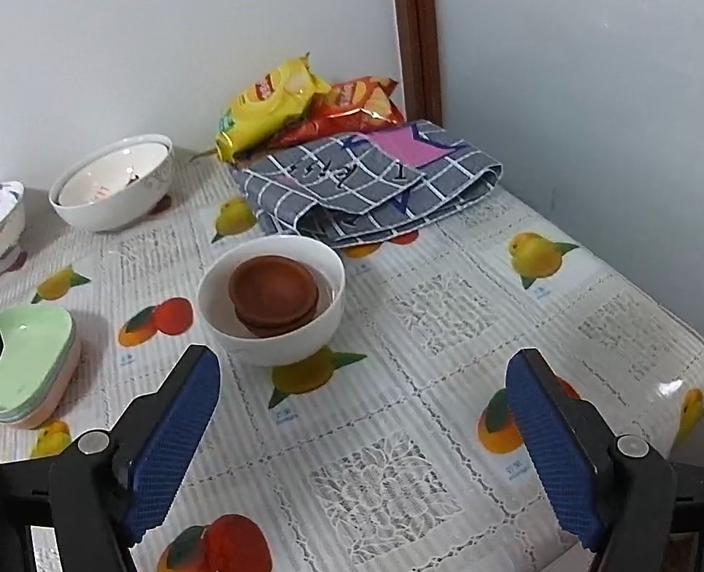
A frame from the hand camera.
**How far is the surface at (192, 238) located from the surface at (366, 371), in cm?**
about 28.5 cm

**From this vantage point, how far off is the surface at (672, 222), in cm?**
about 41.8 cm

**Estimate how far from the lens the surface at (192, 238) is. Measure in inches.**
about 20.1 in

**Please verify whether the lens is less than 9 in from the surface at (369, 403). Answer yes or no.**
no

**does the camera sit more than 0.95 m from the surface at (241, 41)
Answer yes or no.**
no

